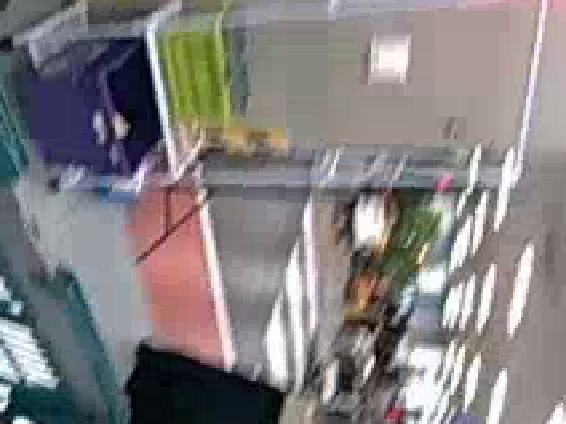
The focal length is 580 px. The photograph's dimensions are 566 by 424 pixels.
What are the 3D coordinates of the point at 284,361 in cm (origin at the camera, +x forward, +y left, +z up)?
(585.7, 0.7, -149.4)

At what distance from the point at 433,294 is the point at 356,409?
1826 mm

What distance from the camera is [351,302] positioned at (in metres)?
8.45

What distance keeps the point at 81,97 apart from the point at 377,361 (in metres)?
6.69

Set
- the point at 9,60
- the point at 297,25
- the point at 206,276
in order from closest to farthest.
the point at 9,60 → the point at 297,25 → the point at 206,276

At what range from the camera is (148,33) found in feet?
5.71

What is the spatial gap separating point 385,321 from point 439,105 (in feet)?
21.11

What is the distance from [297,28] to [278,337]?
409.0cm

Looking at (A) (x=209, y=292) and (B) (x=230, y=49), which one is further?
(A) (x=209, y=292)

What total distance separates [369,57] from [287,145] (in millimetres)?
466

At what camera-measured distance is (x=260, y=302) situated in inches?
197.58

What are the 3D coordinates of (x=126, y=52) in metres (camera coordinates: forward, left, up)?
(1.754, 0.490, 0.502)

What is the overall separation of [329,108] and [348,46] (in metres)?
0.24

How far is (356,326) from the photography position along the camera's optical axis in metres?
8.27

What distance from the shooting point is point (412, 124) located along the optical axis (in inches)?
83.34

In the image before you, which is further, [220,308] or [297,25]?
[220,308]

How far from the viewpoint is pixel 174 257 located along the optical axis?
355.6cm

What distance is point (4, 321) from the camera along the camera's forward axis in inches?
17.06

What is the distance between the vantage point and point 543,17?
65.51 inches

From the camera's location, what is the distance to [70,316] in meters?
0.41

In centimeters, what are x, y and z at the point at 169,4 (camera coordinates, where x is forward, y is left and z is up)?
(188.1, 38.1, 69.5)

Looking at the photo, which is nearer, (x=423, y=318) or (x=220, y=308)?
(x=220, y=308)

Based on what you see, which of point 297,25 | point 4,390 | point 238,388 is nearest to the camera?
point 4,390
